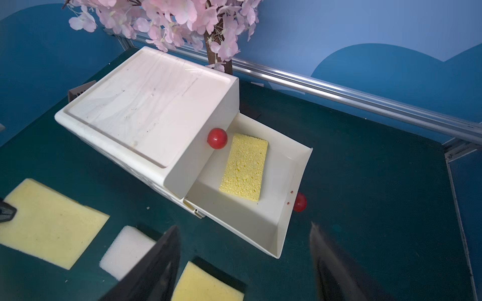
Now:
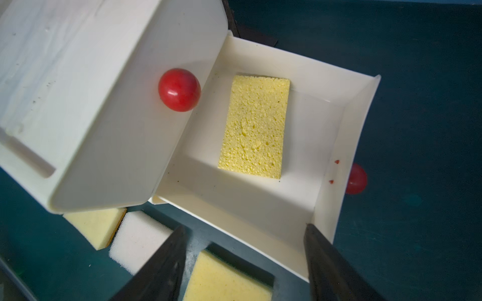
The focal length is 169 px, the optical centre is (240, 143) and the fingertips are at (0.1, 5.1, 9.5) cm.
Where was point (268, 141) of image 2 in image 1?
[252, 175]
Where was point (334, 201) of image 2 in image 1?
[287, 216]
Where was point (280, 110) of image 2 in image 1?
[261, 158]
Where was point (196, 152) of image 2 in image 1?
[204, 178]
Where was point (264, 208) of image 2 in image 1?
[246, 222]
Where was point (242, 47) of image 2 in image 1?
[243, 118]
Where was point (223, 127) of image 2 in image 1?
[225, 163]
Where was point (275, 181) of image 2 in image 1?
[255, 203]
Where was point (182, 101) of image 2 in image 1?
[219, 144]
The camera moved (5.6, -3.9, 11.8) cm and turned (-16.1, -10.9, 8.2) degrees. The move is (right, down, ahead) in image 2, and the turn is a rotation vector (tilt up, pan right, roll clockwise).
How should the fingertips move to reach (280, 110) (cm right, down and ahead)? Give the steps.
Match in image 1: (261, 158)
Lens distortion: small
Without the rotation = (261, 158) rotated by (16.1, 10.9, -8.2) degrees = (294, 104)
Shift in x = 294 - 280 = 14 px
Pixels from centre = 294 - 240 = 54 px
Depth = (focal length * move right - pixels from centre * move ahead) / shift = (169 * 5.6 - 54 * 11.8) / 14 = (946.4 - 637.2) / 14 = 309.2 / 14 = 22.1 cm
Right of the camera ~ 5.1 cm
Down from the camera ~ -4.0 cm
Offset = (right, down, depth) - fingertips = (5.1, -4.0, 22.1) - (0.1, 5.1, 9.5) = (5.0, -9.1, 12.6) cm
Would closing now pinch that exact spot? no
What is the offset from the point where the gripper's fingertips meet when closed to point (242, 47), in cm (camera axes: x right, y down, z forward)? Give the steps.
Match in image 1: (243, 118)
Lens distortion: small
Without the rotation = (243, 118) rotated by (16.1, 10.9, -8.2) degrees = (270, 62)
Shift in x = 270 - 242 = 28 px
Pixels from centre = 270 - 240 = 30 px
Depth = (focal length * move right - pixels from centre * move ahead) / shift = (169 * 5.6 - 30 * 11.8) / 28 = (946.4 - 354) / 28 = 592.4 / 28 = 21.2 cm
Right of the camera ~ 0.2 cm
Down from the camera ~ -11.4 cm
Offset = (right, down, depth) - fingertips = (0.2, -11.4, 21.2) - (0.1, 5.1, 9.5) = (0.1, -16.5, 11.7) cm
Would closing now pinch that exact spot? no
